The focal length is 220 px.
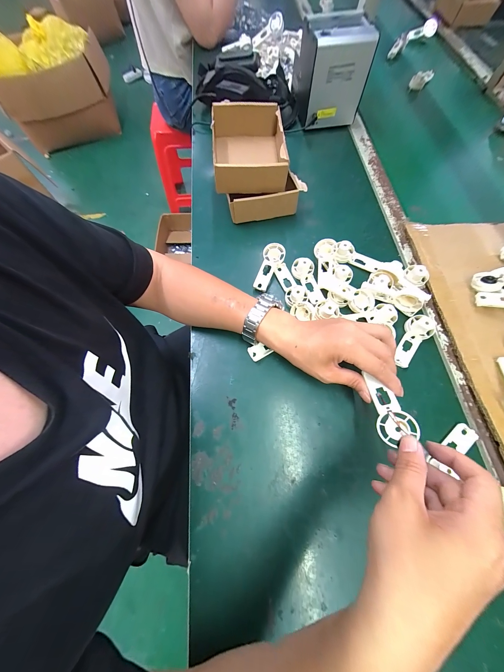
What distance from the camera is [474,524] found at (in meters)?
0.15

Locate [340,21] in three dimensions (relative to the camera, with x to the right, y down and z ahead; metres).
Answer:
(0.185, -0.659, 0.465)

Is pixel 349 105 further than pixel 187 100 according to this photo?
No

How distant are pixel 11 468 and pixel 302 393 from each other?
306 mm

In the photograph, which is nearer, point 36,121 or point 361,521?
point 361,521

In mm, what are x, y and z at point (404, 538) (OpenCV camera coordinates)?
(106, 142, 155)

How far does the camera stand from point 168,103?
936mm

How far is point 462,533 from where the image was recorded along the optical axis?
0.15 meters

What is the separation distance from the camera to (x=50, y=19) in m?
1.24

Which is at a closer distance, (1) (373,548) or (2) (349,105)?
(1) (373,548)

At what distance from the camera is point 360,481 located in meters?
0.30

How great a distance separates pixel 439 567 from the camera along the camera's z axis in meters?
0.14

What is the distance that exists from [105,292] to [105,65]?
2322 millimetres

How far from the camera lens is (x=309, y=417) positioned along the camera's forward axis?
12.92 inches

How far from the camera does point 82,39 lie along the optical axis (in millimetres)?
1315

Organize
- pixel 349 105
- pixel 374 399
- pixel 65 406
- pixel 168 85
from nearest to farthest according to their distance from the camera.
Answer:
pixel 65 406 → pixel 374 399 → pixel 349 105 → pixel 168 85

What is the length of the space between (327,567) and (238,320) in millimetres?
324

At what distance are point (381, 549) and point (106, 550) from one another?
9.00 inches

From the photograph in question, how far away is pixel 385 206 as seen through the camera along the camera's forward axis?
0.47m

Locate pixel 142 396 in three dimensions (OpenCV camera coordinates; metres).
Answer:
(-0.157, 0.086, 0.316)

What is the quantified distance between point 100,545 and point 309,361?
10.49 inches

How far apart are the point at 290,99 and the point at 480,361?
27.68 inches

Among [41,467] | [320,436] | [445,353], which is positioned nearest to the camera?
[41,467]
